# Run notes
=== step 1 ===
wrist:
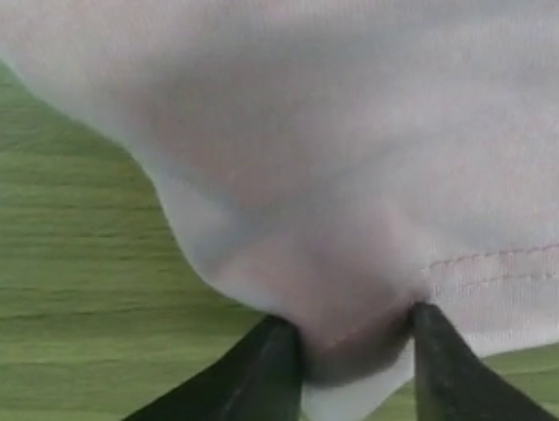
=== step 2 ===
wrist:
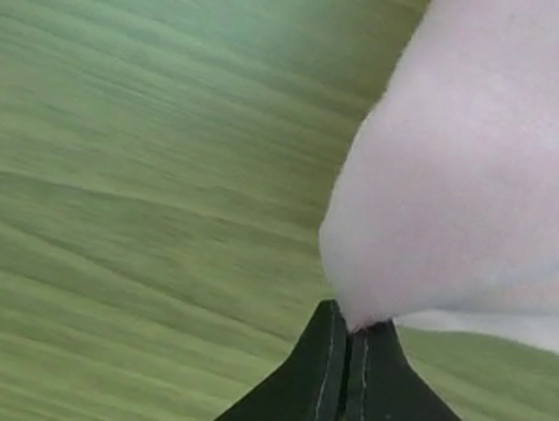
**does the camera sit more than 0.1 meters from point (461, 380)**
Yes

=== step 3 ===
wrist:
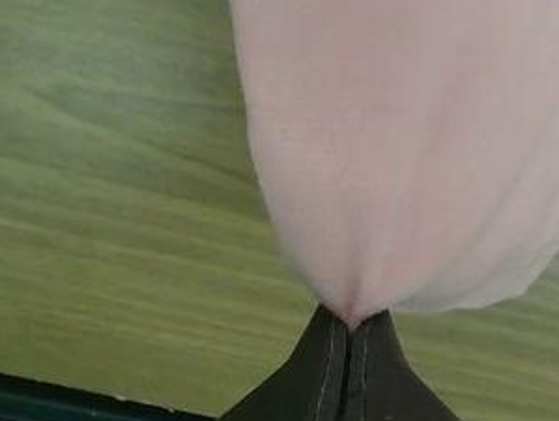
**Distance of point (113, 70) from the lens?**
0.230 meters

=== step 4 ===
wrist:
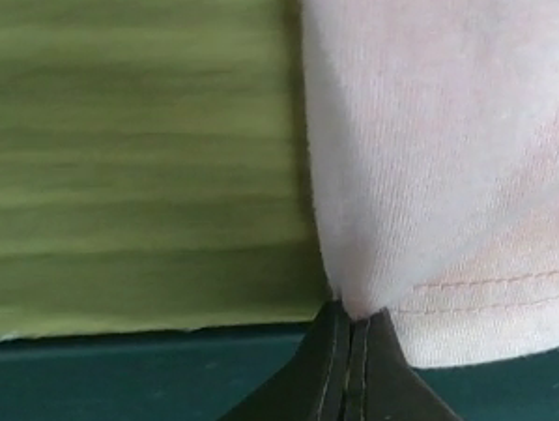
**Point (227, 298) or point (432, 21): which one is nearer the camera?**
Point (432, 21)

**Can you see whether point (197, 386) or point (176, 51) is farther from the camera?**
Point (197, 386)

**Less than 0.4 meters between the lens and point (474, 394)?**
Yes

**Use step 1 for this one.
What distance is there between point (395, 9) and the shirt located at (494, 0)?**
0.015 meters

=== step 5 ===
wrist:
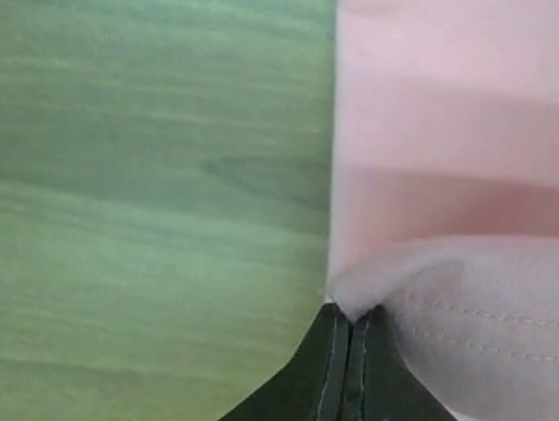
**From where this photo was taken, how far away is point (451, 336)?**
0.149 meters

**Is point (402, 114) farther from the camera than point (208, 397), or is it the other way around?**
Point (208, 397)

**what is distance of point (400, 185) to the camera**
0.195 meters

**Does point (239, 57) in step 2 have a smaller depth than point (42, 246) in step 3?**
Yes

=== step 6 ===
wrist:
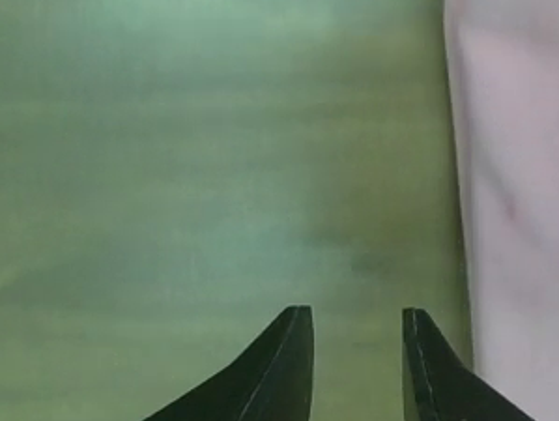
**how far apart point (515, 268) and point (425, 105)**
0.046 meters

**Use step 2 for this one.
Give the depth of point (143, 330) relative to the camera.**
0.212 meters

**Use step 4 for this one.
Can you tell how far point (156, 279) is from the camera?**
0.140 meters

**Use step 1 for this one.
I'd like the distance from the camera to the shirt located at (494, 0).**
0.103 meters

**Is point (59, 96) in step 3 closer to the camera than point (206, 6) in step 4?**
No

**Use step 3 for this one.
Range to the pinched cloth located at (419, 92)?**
0.240 meters

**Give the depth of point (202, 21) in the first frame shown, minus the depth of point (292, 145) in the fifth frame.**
-0.095 meters

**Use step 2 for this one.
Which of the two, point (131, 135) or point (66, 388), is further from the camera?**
Point (66, 388)

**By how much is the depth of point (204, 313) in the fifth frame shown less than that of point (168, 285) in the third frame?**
0.039 meters

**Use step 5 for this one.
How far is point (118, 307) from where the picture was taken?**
0.223 meters

